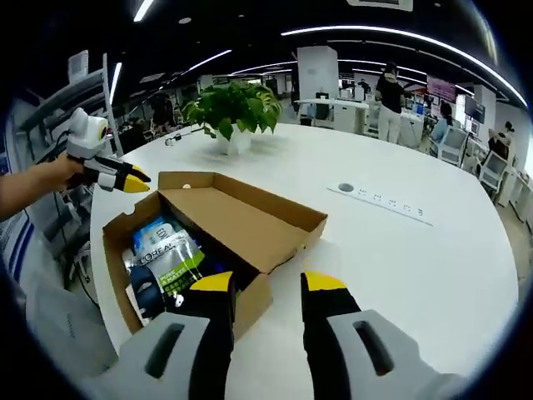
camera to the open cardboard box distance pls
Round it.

about 0.25 m

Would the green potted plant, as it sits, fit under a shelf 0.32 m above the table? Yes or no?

yes

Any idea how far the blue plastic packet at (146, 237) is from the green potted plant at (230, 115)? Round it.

about 0.46 m

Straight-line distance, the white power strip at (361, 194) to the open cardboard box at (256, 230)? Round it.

about 0.29 m

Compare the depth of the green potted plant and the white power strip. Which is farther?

the green potted plant

